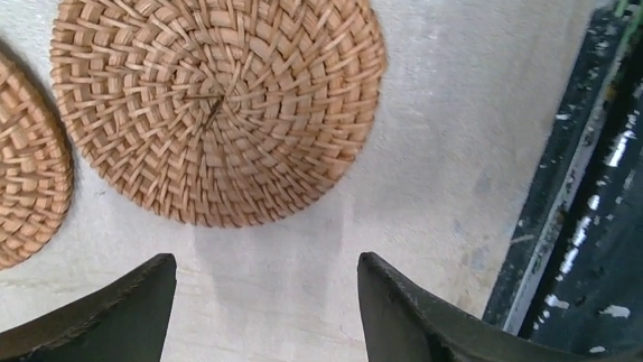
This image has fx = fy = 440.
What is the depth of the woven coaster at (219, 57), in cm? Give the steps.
Actual span ≈ 9.8 cm
Edges: (53, 71), (382, 71)
Apparent span = 382 − 53 = 329 px
Distance from the camera = focal length × actual span / apparent span = 440 × 9.8 / 329 = 13.1 cm
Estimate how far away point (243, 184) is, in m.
0.150
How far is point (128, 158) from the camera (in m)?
0.144
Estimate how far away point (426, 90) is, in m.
0.138
